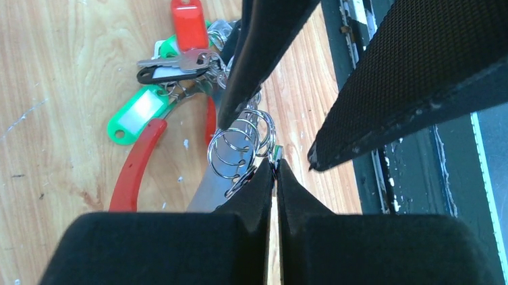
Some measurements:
Query: need width of the green tag at pixel (146, 104)
[A] 4.2 centimeters
[B] 9.1 centimeters
[C] 2.0 centimeters
[D] 0.9 centimeters
Result: C
Query: longest dimension the green tag at pixel (146, 104)
[A] 25.8 centimeters
[B] 4.9 centimeters
[C] 14.8 centimeters
[D] 8.5 centimeters
Result: B
Query: Give me the range from the camera to the green tag at pixel (146, 104).
[A] 44.0 centimeters
[B] 94.7 centimeters
[C] 20.5 centimeters
Result: C
Query: what is distance of the red tag at pixel (186, 9) to the camera
[A] 21.4 centimeters
[B] 12.2 centimeters
Result: A
